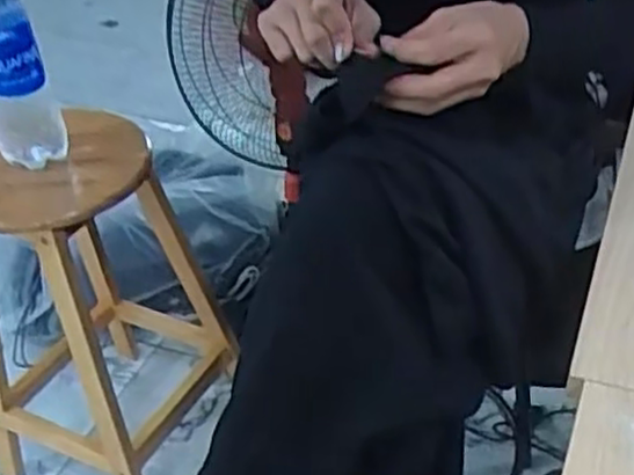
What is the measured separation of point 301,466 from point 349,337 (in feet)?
0.447

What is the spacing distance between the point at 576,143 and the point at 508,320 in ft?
0.596

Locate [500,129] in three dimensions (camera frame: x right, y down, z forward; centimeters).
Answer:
(16.2, -9.6, 72.2)

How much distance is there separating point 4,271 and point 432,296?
44.59 inches

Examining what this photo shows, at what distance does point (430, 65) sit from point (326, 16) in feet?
0.310

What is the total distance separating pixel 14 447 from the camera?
4.987 ft

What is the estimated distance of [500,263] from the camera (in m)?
0.762

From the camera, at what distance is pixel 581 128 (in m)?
0.764

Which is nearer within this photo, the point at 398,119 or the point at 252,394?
the point at 398,119

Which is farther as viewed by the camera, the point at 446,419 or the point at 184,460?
the point at 184,460

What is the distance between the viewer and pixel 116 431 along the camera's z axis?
128.8 centimetres

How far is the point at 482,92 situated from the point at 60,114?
2.236ft

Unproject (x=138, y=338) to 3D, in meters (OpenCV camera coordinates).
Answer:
(-0.343, 0.199, 1.682)

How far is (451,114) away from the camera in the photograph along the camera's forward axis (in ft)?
2.303

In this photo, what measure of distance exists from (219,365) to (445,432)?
843 mm

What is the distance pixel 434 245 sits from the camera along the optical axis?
67.0 centimetres

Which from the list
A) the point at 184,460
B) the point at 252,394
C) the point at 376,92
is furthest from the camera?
the point at 184,460

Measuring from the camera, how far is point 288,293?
78.2 cm

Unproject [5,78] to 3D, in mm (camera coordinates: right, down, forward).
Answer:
(-373, -193, 1068)

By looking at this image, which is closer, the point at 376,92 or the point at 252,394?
the point at 376,92

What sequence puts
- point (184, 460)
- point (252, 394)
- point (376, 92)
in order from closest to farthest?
point (376, 92)
point (252, 394)
point (184, 460)

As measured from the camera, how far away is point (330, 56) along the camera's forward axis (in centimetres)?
70.7

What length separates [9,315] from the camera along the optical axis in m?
1.656
